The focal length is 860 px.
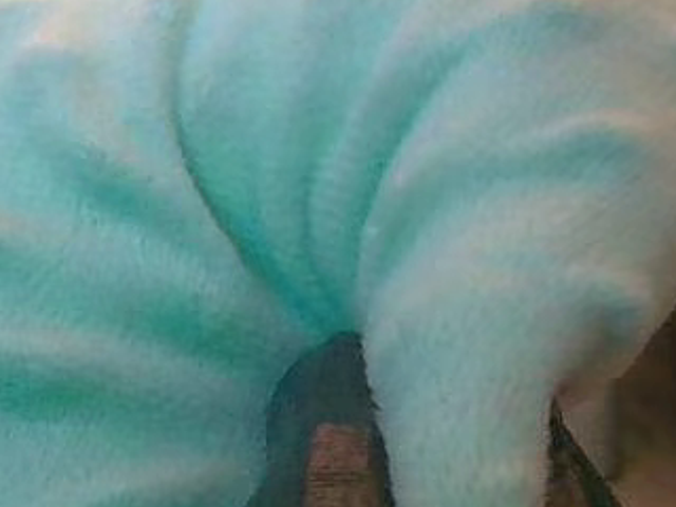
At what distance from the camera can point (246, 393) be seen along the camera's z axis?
99mm

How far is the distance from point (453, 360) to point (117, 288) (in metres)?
0.046

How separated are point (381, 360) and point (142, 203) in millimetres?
42

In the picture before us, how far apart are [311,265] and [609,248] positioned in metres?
0.038

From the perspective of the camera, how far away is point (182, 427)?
9.3 centimetres

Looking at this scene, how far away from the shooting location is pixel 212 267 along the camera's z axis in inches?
3.99

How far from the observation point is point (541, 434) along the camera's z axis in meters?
0.065

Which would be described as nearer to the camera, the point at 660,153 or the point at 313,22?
the point at 660,153

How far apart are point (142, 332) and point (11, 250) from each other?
0.70 inches

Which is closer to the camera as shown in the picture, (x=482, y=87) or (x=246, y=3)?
(x=482, y=87)

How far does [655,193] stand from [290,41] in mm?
48

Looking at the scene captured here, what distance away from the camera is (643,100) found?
0.089 m

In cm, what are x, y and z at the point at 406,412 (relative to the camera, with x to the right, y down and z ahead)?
(0.5, 1.3, 6.7)

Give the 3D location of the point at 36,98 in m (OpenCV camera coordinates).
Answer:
(-0.038, -0.019, 0.112)

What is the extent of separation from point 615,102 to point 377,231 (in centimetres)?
2.7

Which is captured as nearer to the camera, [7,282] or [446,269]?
[446,269]

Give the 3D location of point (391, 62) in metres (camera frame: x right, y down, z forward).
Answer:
(0.006, -0.020, 0.096)

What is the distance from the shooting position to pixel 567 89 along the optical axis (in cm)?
8.6

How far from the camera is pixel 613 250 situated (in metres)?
0.074

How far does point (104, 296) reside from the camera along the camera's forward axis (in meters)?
0.097

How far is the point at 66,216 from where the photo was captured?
102 millimetres
